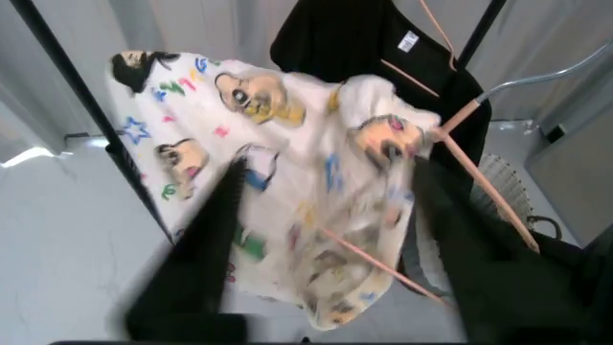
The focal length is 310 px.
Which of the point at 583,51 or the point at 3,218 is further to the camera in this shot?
the point at 583,51

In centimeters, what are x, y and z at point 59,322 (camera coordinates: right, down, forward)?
(-86.4, 51.9, 107.9)

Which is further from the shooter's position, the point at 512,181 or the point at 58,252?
the point at 58,252

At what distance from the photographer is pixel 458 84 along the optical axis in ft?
1.657

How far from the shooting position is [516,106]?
177.5cm

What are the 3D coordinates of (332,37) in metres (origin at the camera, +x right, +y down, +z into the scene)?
(0.055, -0.266, 0.596)

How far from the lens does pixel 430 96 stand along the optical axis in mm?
543

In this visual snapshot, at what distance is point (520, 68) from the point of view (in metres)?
1.467

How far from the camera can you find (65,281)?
1.153 metres

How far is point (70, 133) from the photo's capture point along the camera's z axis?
4.835 ft

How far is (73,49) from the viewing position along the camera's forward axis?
3.792 feet

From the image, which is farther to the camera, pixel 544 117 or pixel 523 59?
pixel 544 117

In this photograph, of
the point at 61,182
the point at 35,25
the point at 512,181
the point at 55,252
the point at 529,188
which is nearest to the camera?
the point at 35,25

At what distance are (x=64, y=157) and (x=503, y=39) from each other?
2.075 metres

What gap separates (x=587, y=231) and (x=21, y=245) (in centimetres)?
240.9

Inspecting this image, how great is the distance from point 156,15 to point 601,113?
1872 millimetres

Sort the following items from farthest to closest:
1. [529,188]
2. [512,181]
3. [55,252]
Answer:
[529,188], [55,252], [512,181]

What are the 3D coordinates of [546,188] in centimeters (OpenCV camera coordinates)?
(123.6, 6.6, 156.3)

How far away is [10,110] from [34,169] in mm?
306

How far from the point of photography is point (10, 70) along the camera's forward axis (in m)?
1.158

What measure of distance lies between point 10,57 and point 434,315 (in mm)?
1880

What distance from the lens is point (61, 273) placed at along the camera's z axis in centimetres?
116.7

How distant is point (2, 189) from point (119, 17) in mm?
933
